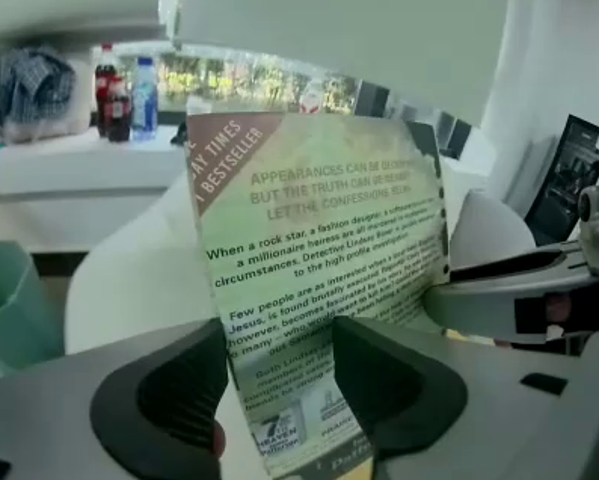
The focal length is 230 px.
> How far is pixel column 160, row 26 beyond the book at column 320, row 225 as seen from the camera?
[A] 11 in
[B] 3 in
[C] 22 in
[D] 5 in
[A]
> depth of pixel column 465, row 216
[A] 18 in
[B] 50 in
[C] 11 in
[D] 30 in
[A]
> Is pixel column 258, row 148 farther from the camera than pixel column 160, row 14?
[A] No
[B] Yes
[A]
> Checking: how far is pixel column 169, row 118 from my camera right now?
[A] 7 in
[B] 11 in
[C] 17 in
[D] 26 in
[D]
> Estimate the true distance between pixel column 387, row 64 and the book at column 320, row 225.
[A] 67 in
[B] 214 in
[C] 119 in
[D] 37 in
[D]
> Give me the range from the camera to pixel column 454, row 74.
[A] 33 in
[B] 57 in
[A]
